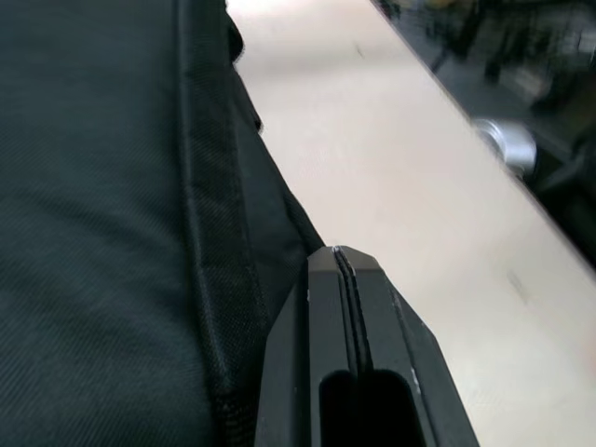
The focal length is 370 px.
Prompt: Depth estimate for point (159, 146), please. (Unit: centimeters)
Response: Point (159, 146) sits about 11.2 centimeters away.

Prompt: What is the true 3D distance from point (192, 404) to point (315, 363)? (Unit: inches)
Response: The distance is about 1.2 inches.

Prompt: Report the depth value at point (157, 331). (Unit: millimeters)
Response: Estimated at 77 millimeters.

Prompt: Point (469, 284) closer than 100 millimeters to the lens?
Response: no

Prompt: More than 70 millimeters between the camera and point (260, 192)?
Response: yes

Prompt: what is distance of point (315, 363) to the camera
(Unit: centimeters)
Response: Looks like 5.9 centimeters.

